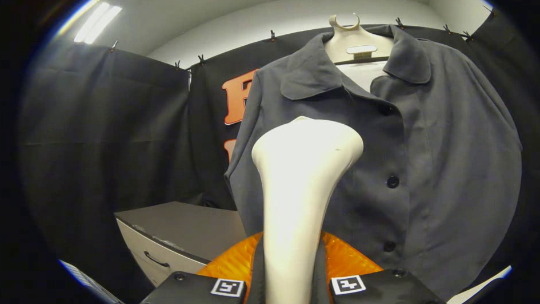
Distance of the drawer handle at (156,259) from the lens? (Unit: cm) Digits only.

36.6

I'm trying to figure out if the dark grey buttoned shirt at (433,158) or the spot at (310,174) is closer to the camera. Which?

spot at (310,174)

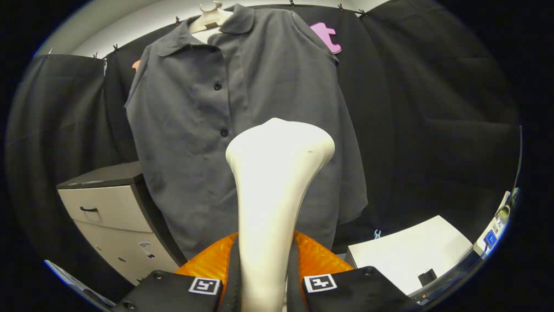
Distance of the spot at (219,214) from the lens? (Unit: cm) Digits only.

32.1

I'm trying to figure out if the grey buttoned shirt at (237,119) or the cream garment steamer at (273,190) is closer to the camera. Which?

cream garment steamer

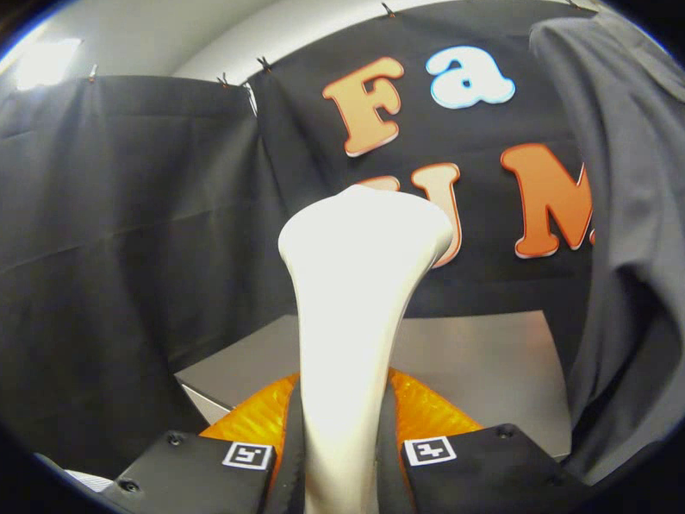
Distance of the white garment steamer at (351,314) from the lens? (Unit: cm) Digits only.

11.8

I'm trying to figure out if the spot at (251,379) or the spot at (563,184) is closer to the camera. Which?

spot at (251,379)

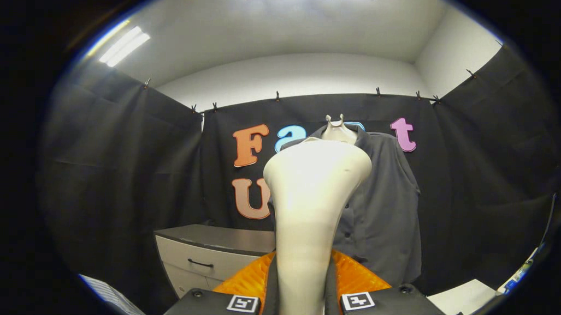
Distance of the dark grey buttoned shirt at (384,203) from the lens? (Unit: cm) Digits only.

43.9

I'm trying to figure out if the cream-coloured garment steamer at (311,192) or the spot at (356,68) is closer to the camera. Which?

cream-coloured garment steamer at (311,192)

